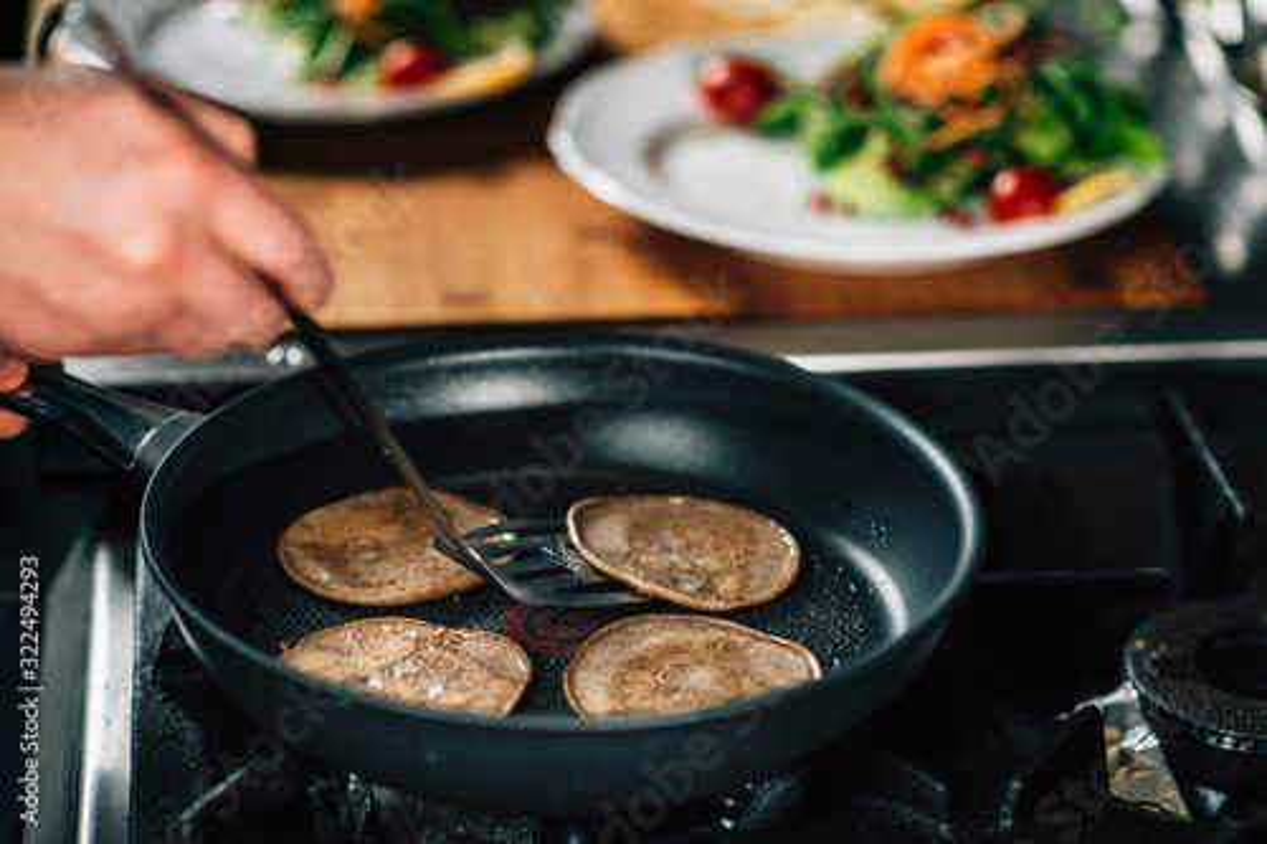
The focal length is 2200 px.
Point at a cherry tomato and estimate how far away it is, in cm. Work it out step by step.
Position in the image: (736, 87)
Edges: (695, 79), (776, 95)
Span in pixels = sqrt((776 - 695)^2 + (95 - 79)^2) = 83 px
Real span ≈ 4.0 cm
Distance from the camera = focal length * real span / span in pixels = 2200 * 4.0 / 83 = 106.0 cm
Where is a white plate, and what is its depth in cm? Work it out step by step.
Position in the image: (766, 178)
Edges: (553, 117), (1131, 214)
Span in pixels = sqrt((1131 - 553)^2 + (214 - 117)^2) = 586 px
Real span ≈ 27.2 cm
Distance from the camera = focal length * real span / span in pixels = 2200 * 27.2 / 586 = 102.1 cm
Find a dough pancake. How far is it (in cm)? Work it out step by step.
Position in the image: (680, 665)
Edges: (563, 675), (814, 657)
Span in pixels = sqrt((814 - 563)^2 + (675 - 657)^2) = 252 px
Real span ≈ 7.5 cm
Distance from the camera = focal length * real span / span in pixels = 2200 * 7.5 / 252 = 65.5 cm
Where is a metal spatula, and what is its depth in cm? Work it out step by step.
Position in the image: (480, 548)
Edges: (267, 285), (617, 604)
Span in pixels = sqrt((617 - 267)^2 + (604 - 285)^2) = 474 px
Real span ≈ 14.9 cm
Distance from the camera = focal length * real span / span in pixels = 2200 * 14.9 / 474 = 69.2 cm
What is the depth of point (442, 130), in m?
1.093
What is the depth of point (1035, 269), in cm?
96.5
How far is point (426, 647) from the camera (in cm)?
66.3
